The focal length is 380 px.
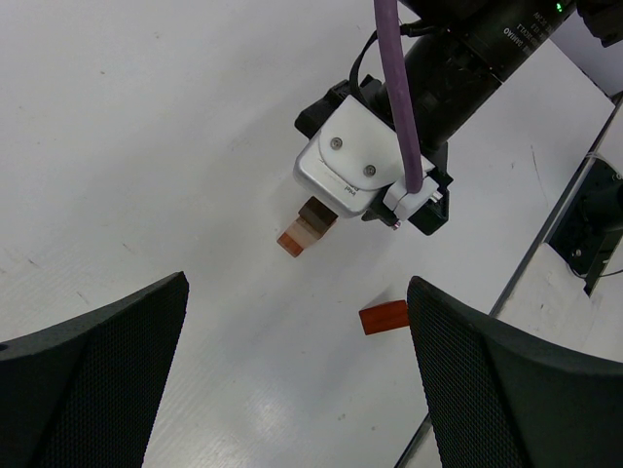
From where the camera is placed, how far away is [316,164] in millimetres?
177

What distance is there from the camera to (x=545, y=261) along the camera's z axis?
0.543m

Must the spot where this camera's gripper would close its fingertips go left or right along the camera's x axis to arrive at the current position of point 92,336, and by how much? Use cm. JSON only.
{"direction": "left", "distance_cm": 4.4}

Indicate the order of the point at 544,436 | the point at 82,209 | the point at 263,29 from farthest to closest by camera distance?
the point at 263,29, the point at 82,209, the point at 544,436

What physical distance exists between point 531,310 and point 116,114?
585mm

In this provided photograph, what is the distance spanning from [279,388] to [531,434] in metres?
0.378

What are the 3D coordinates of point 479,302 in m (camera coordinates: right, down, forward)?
(0.225, 0.088, 0.504)

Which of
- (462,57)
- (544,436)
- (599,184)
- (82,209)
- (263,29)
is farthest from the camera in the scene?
(599,184)

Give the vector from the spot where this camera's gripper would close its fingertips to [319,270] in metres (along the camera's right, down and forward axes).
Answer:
(0.017, 0.023, 0.305)

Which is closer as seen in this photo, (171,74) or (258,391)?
(258,391)

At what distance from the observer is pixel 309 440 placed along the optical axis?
409 millimetres

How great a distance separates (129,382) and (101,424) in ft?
0.046

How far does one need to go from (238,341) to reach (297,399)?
0.295 feet

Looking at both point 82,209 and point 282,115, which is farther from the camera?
point 282,115

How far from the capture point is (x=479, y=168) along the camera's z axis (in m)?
0.555

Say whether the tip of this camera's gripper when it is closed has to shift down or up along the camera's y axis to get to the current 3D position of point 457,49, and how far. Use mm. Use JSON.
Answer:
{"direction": "up", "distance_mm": 120}

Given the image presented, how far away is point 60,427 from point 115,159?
402 millimetres

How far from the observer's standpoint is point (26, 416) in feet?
0.218

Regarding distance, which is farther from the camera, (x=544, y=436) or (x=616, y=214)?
(x=616, y=214)

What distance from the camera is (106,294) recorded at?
387mm

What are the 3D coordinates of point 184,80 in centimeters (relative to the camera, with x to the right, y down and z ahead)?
(-15.3, -19.0, 46.2)

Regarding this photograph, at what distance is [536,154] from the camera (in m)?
0.592

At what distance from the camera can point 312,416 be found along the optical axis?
415mm

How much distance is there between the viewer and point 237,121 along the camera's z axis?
0.469m

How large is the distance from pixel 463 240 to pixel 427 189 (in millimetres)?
362

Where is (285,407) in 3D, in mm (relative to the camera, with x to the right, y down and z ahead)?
(-26, 184, 410)

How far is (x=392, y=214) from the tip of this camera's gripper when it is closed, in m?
0.071
